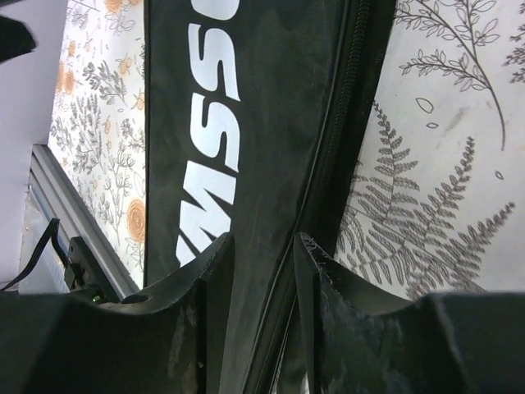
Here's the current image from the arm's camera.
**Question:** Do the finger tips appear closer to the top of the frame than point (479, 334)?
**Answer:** yes

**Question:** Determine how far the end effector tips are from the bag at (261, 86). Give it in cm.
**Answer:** approx. 8.4 centimetres

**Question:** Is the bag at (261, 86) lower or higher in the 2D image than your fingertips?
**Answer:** higher

